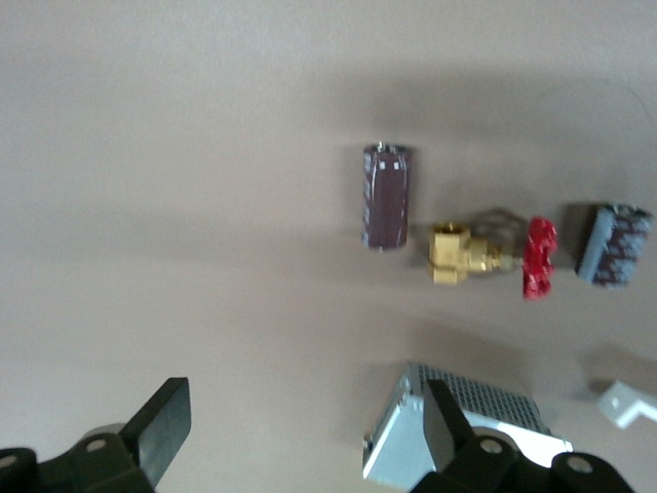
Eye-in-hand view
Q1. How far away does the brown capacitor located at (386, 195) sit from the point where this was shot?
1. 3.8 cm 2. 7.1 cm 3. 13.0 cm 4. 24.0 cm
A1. 4

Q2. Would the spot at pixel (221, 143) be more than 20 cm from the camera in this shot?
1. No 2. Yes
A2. 2

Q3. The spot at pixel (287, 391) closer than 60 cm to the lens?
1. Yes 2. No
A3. 1

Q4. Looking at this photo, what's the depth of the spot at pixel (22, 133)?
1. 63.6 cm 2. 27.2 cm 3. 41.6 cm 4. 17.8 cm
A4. 2

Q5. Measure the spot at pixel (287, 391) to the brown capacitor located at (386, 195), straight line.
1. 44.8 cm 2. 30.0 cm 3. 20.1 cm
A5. 3

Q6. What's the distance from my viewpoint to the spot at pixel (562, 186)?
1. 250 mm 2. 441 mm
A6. 1

